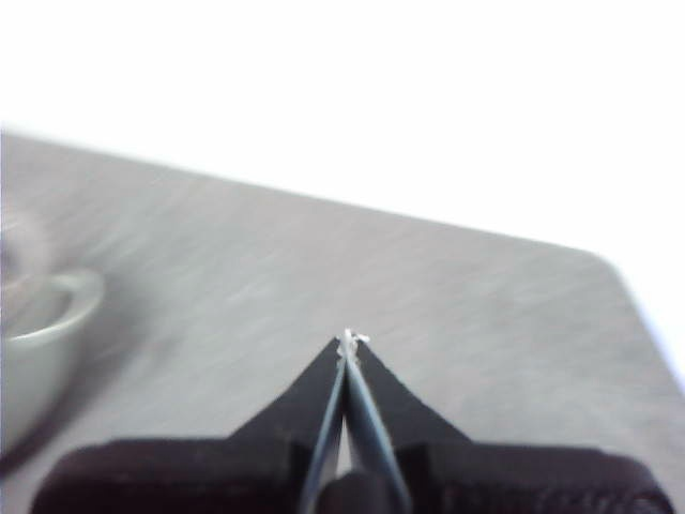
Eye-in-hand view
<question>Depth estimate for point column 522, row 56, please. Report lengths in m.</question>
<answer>0.639 meters.</answer>
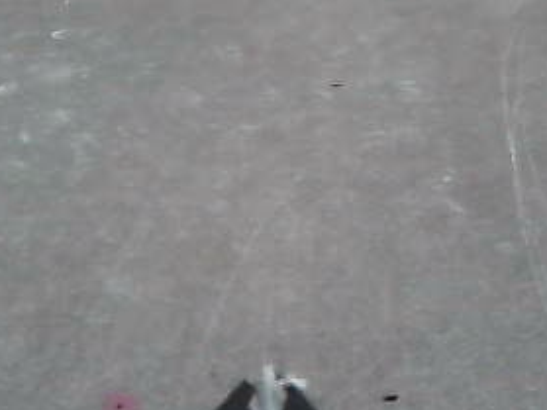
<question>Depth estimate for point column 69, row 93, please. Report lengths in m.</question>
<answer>0.497 meters.</answer>
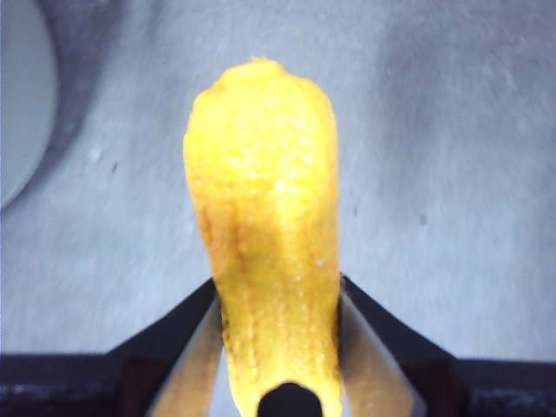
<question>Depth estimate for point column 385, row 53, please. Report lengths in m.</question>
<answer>0.305 meters.</answer>
